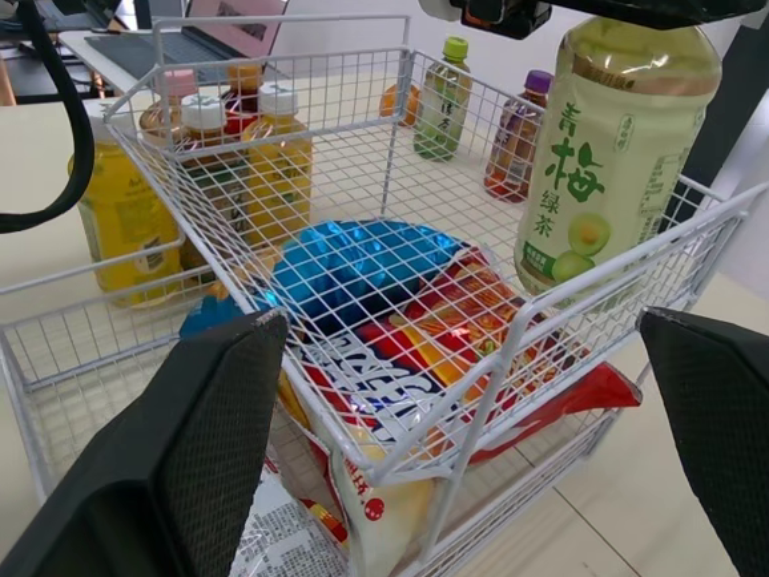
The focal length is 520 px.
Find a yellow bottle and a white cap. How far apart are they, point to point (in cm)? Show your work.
Yellow bottle: pixel (281, 164), depth: about 40.0 cm
White cap: pixel (204, 113), depth: about 35.4 cm
Gap in the image plane: about 4.8 cm
Depth gap = 40.0 - 35.4 = 4.6 cm
Distance = sqrt(gap in the image plane^2 + depth gap^2) = sqrt(4.8^2 + 4.6^2) = 6.6 cm
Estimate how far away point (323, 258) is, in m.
0.330
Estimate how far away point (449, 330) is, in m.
0.303
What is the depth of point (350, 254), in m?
0.342
